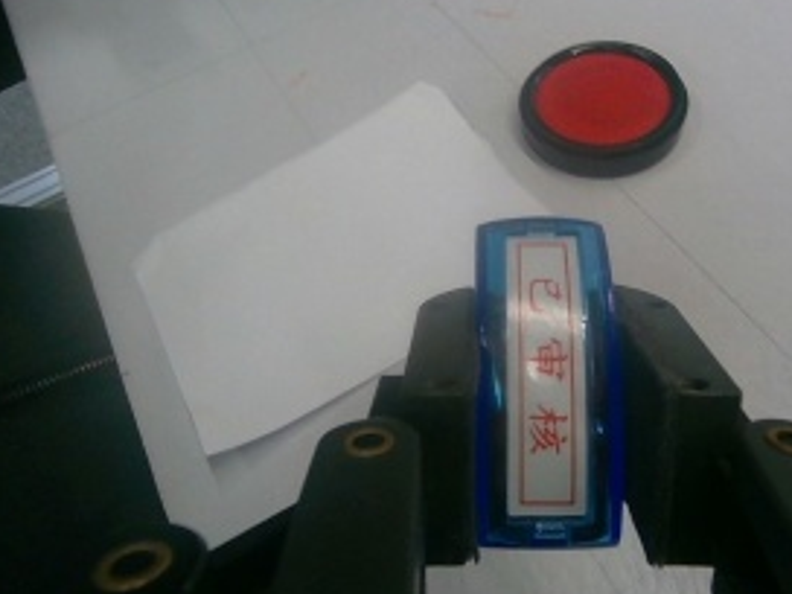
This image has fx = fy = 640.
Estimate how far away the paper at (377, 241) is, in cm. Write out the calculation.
True span ≈ 14.8 cm
Edge pixels: (173, 360), (503, 168)
Span in pixels = √((503 − 173)² + (360 − 168)²) = 382 px
Distance = focal length × true span ÷ span in pixels = 640 × 14.8 ÷ 382 = 24.8 cm
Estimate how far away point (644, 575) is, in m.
0.182
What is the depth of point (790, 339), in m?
0.214
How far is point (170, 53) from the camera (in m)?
0.326
